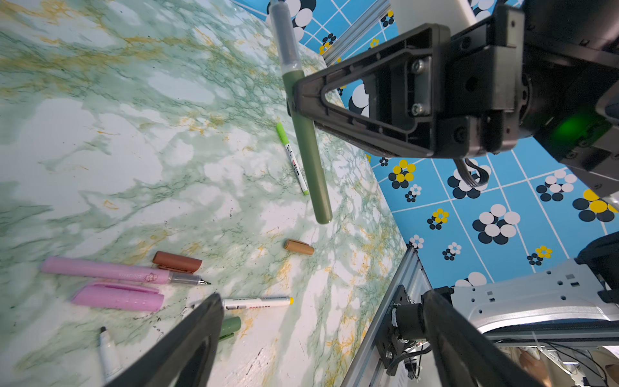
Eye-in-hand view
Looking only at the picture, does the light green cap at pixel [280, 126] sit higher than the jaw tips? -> Yes.
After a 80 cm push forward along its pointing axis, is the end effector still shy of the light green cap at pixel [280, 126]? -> No
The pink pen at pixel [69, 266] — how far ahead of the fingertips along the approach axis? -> Looks like 6.0 cm.
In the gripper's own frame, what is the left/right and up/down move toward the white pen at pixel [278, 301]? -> Go 5.6 cm to the left and 17.3 cm down.
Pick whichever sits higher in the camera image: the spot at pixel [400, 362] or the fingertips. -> The fingertips are higher in the camera image.
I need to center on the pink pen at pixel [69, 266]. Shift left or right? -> Left, no doubt.
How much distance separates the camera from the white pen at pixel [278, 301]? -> Roughly 28.3 cm.
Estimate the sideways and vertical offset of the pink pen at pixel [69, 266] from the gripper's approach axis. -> To line the gripper up with the pink pen at pixel [69, 266] in its own frame, it should move 19.0 cm to the left and 4.2 cm down.
